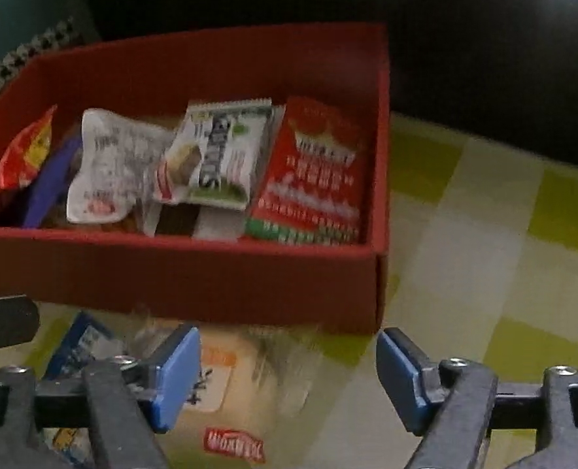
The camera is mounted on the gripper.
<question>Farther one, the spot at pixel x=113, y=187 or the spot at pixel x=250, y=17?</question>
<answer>the spot at pixel x=250, y=17</answer>
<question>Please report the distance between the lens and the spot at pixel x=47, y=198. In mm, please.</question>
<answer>254 millimeters</answer>
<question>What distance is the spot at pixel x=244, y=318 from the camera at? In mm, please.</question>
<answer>233 millimeters</answer>
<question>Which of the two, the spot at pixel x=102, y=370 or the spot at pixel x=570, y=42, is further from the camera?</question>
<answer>the spot at pixel x=570, y=42</answer>
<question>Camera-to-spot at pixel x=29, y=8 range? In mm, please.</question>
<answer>358 millimeters</answer>
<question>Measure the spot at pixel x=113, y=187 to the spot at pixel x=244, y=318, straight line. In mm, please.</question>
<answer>103 millimeters</answer>
